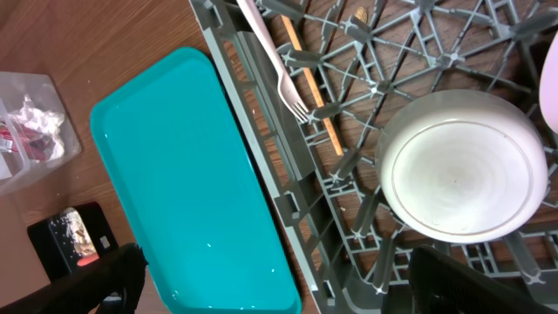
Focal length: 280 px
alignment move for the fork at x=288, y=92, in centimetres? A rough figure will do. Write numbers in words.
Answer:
one centimetre to the right, then one centimetre up
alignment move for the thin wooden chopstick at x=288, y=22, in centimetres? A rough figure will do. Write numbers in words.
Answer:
one centimetre to the right, then eight centimetres up
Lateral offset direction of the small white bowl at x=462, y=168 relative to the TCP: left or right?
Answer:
right
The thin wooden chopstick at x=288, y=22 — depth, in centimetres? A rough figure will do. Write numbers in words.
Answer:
twenty-eight centimetres
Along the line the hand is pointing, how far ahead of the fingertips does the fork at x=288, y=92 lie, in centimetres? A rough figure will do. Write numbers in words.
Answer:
twenty-three centimetres
